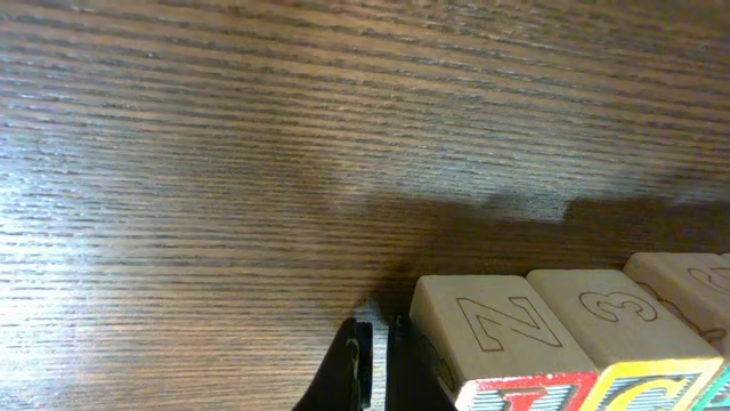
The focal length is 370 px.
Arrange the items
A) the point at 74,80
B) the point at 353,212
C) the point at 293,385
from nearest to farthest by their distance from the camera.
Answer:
the point at 74,80 → the point at 353,212 → the point at 293,385

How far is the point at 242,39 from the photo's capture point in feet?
0.206

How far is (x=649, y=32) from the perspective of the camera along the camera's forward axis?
2.87 inches

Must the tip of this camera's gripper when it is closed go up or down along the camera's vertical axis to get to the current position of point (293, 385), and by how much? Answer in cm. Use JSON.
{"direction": "down", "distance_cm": 1.8}

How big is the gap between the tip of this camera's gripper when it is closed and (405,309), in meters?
0.013

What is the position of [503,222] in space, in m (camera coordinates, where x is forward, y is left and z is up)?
(0.089, -0.033, -0.004)

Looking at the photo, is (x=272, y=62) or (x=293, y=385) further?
(x=293, y=385)

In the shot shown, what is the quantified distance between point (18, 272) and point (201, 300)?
0.036 m

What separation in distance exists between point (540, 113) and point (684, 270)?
62 mm

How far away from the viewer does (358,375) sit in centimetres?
8.5

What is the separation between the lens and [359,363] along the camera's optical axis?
0.088 metres

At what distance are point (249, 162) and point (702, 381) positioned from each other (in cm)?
10.7

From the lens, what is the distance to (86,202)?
7.2 cm

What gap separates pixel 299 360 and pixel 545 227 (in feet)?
0.242

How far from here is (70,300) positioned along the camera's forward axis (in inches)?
3.20

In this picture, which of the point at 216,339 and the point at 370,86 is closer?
the point at 370,86

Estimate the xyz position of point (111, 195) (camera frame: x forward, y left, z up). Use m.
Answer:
(0.072, 0.050, 0.002)

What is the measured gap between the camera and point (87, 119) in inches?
2.55

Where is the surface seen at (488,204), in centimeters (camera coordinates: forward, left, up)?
(8.6, -2.9, 0.0)

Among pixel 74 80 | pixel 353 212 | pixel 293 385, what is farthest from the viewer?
pixel 293 385

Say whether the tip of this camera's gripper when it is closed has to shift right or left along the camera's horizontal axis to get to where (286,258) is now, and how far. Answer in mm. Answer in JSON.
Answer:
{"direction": "left", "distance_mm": 17}

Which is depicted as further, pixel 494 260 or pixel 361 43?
pixel 494 260

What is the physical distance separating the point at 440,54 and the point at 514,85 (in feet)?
0.056

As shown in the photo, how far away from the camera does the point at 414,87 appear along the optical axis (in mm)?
71

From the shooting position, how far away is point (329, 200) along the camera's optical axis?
79mm

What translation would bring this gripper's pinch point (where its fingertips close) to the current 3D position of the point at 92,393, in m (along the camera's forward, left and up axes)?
(0.000, 0.070, -0.015)
